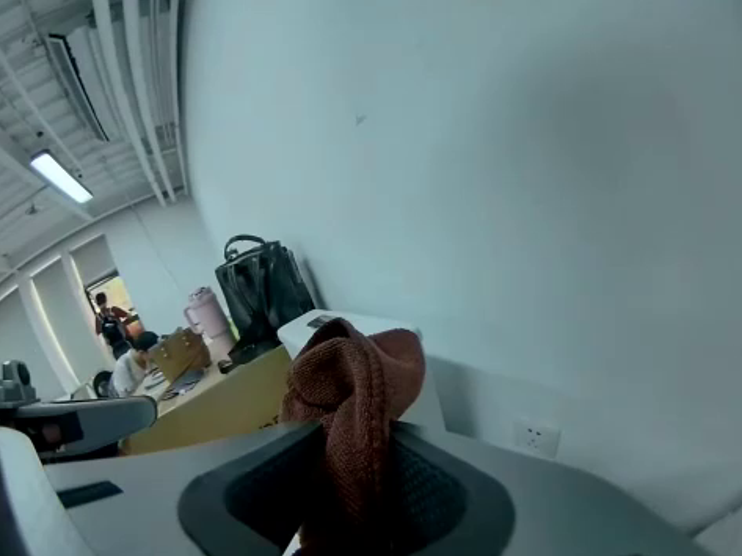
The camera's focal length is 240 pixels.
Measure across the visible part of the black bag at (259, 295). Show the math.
Physical span ≈ 25.4 cm
Edges: (227, 301), (306, 288)
Span in the image = √((306 − 227)² + (301 − 288)²) = 80 px
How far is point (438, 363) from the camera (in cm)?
46.9
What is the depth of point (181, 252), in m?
3.067
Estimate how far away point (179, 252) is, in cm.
305.3
